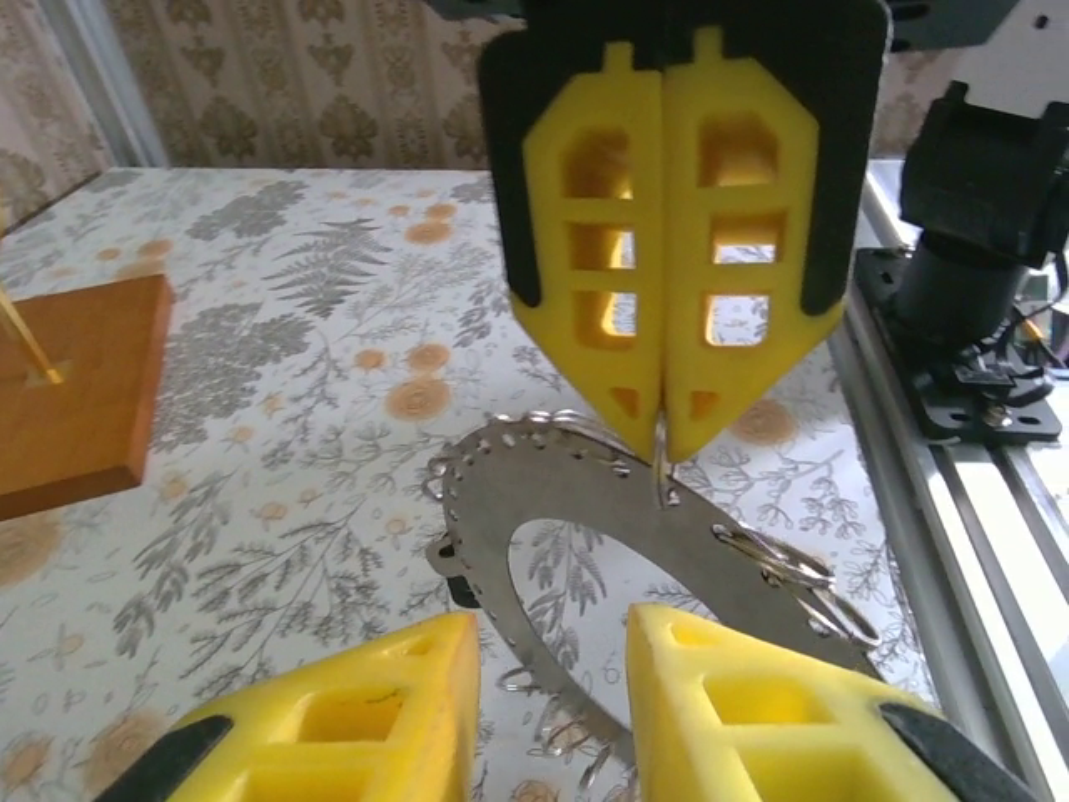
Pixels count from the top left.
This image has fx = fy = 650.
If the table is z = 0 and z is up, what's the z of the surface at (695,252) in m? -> 0.215
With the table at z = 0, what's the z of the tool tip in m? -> 0.174
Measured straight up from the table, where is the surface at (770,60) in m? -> 0.239
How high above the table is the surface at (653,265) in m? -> 0.213
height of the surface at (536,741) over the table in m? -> 0.000
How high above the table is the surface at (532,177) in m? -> 0.223
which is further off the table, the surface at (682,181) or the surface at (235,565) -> surface at (682,181)
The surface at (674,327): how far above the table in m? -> 0.204
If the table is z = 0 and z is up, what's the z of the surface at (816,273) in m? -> 0.215
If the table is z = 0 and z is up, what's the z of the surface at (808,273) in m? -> 0.214
